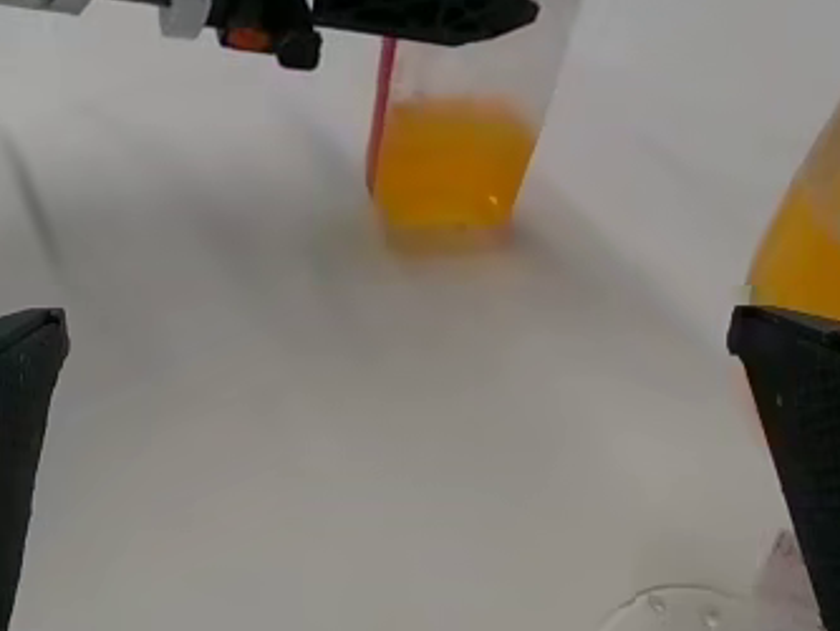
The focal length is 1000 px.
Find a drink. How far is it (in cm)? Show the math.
Pixel: (455, 155)
Opposite edges: (377, 165), (528, 165)
Apparent size = 528 - 377 = 151 px
Real size ≈ 6.0 cm
Depth = focal length · real size / apparent size = 1000 · 6.0 / 151 = 39.7 cm
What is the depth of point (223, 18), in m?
0.32
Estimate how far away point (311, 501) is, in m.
0.30
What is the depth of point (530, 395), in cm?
33.8
